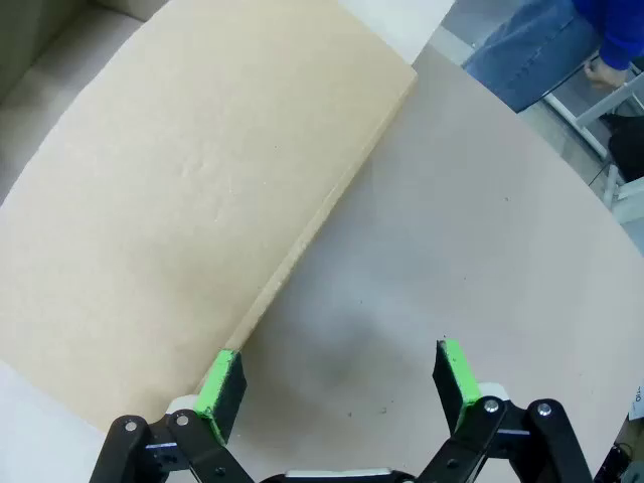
Comparing pixel 407,15 and pixel 149,34, the smaller distance from the camera belongs to pixel 149,34.
Pixel 149,34 lies at a distance from pixel 184,371 of about 14.7 cm.
Given pixel 574,231 and pixel 161,453, the farther one from the lens is pixel 574,231.
The z-distance from the camera to pixel 184,371 is 14.0 cm.
The estimated distance from pixel 44,285 to pixel 161,453 is 8.5 cm.
Looking through the camera, pixel 44,285 is about 11.6 cm away.
The range from the camera to pixel 380,17 is 18.3 cm.
